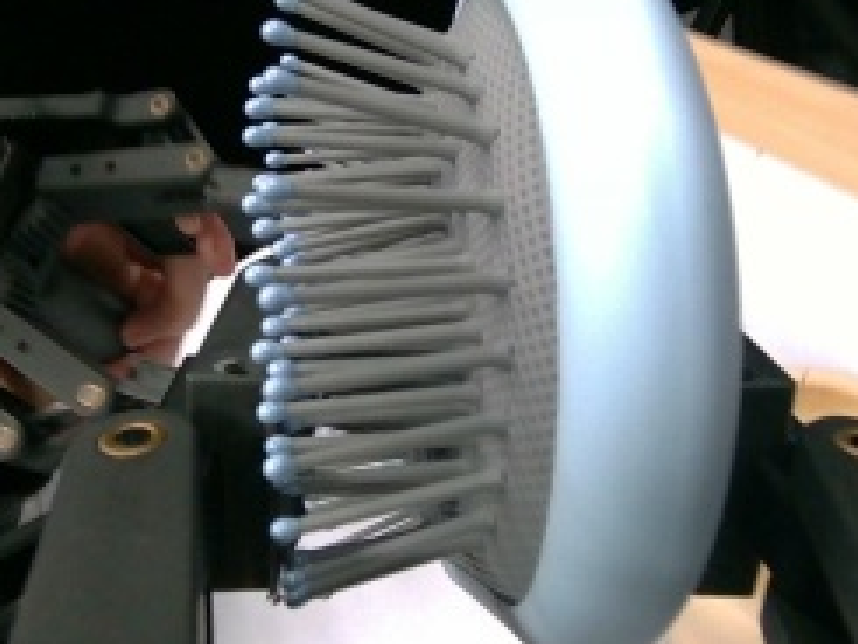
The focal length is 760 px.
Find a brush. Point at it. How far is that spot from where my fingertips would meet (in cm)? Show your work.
Where the fingertips would meet: at (437, 296), depth: about 11.2 cm
Brush: at (495, 281), depth: about 7.2 cm
Ahead = object depth - fingertip depth = 7.2 - 11.2 = -4.0 cm
Right of the fingertips: about 0.2 cm
Down from the fingertips: about -0.4 cm
Total distance = sqrt(ahead^2 + right^2 + down^2) = sqrt((-4.0)^2 + 0.2^2 + (-0.4)^2) = 4.0 cm
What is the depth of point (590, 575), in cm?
6.3
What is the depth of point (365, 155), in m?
0.089
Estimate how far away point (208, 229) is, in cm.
23.9
